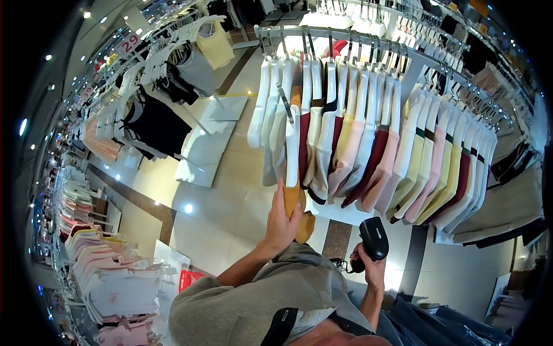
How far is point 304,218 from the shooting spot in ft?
1.800

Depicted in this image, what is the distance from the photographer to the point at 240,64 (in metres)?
2.835

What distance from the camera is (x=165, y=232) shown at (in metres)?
1.819

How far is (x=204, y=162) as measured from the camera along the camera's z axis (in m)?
1.960

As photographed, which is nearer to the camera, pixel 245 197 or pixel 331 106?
pixel 331 106

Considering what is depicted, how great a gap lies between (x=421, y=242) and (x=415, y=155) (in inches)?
64.59

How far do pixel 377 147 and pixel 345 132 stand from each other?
0.271 ft

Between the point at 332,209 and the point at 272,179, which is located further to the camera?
the point at 332,209

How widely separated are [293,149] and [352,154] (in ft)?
0.438

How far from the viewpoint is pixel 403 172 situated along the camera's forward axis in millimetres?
337

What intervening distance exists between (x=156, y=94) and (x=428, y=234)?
113.43 inches

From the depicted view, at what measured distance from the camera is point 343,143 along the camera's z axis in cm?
38.2

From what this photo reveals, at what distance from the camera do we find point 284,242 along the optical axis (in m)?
0.360

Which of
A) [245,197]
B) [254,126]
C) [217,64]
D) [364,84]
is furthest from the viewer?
[245,197]

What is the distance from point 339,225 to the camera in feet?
4.972

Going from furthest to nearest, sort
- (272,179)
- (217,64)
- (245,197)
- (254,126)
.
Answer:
(245,197), (217,64), (272,179), (254,126)

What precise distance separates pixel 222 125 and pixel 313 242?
1.787 metres

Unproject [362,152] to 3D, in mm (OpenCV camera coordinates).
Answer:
(169, -73, 360)

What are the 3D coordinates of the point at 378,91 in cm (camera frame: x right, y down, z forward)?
(21.6, -22.0, 32.7)

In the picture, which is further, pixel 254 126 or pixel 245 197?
pixel 245 197

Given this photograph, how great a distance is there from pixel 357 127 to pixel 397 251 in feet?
6.059

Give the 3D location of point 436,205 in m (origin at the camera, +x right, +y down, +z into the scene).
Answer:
(0.412, 0.053, 0.349)

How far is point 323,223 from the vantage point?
151.0 centimetres
